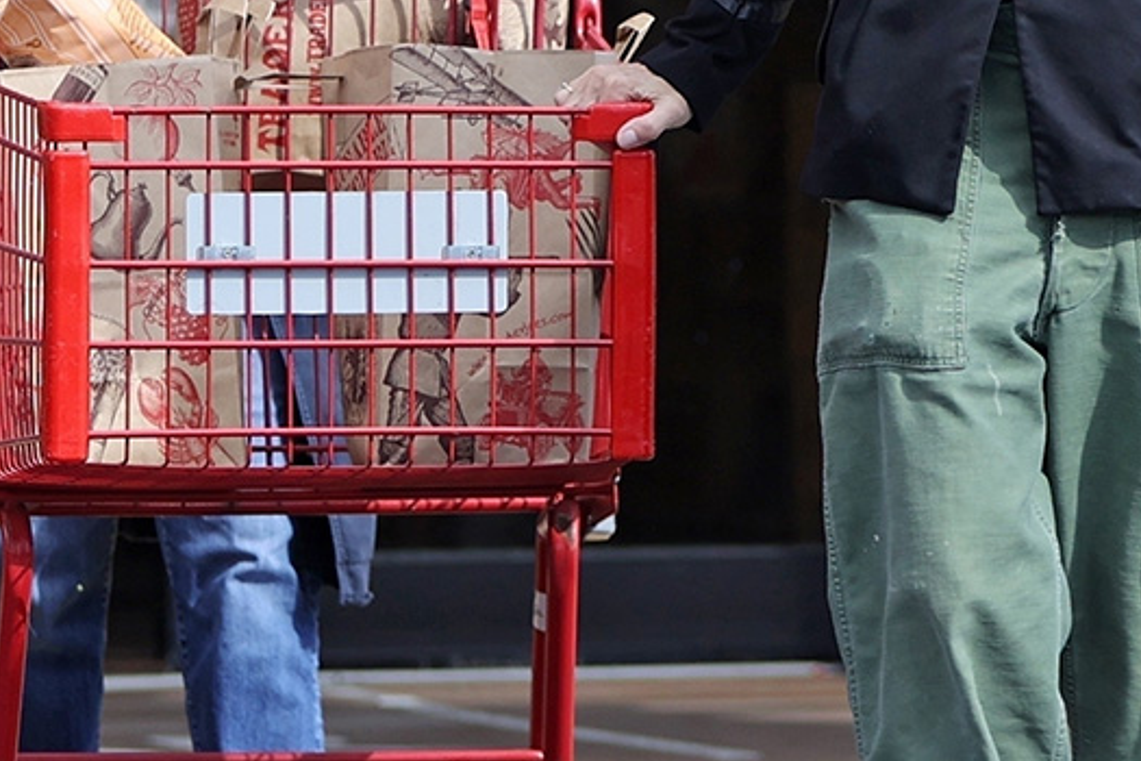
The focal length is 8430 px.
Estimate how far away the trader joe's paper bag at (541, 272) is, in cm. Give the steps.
Opposite edges: (456, 45), (480, 464)
Actual size: about 37.4 cm
Apparent size = sqrt((480 - 456)^2 + (464 - 45)^2) = 420 px
Depth = focal length * actual size / apparent size = 8430 * 37.4 / 420 = 750.7 cm
